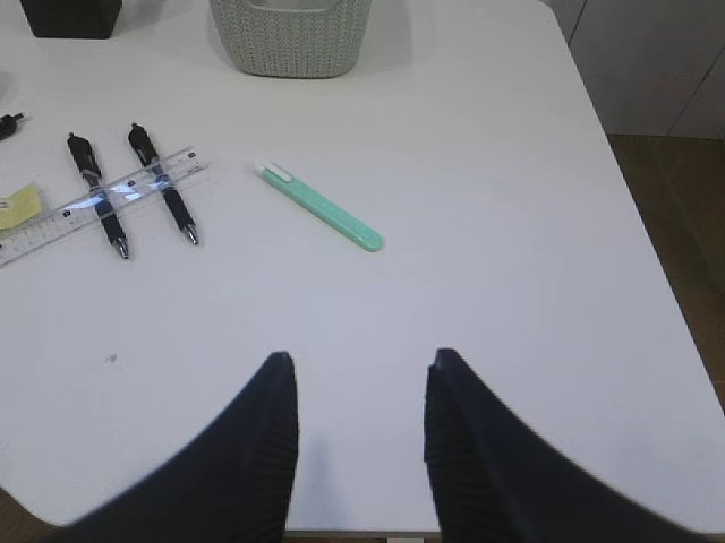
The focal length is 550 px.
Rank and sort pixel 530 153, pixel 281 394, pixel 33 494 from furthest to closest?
1. pixel 530 153
2. pixel 33 494
3. pixel 281 394

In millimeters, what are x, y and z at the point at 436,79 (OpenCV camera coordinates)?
(73, -172, 562)

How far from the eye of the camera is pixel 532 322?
0.39m

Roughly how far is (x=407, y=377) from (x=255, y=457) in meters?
0.29

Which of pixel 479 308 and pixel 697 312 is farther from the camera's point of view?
pixel 697 312

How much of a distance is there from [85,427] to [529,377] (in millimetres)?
274

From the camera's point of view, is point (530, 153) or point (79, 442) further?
point (530, 153)

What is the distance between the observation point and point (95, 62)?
0.54 m

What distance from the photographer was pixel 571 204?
465 mm

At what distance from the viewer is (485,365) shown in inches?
14.48

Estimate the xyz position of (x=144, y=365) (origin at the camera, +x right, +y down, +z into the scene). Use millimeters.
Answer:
(-138, 73, 352)

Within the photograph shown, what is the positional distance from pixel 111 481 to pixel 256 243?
0.18 meters

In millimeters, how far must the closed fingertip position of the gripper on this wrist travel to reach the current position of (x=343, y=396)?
237

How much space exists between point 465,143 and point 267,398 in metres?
0.44

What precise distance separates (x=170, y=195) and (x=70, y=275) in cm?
9.1

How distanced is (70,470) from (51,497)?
0.051ft

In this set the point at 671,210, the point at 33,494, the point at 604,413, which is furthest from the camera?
the point at 671,210

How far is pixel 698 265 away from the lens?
1372mm

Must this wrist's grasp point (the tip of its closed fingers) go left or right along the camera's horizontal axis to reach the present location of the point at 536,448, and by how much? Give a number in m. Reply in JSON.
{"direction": "right", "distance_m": 0.026}

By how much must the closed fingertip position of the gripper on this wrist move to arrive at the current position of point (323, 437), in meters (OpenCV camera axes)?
(-0.023, 0.086, 0.211)

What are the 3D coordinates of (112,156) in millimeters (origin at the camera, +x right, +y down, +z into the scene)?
(-209, -78, 465)

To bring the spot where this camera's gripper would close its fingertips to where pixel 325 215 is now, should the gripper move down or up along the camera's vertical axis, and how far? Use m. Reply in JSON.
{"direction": "up", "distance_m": 0.052}

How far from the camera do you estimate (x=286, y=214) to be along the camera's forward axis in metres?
0.44

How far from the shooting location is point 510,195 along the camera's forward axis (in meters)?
0.47

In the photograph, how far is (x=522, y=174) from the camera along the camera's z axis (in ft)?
1.59

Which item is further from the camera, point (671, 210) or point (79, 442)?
point (671, 210)

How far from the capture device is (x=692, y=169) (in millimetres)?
1593
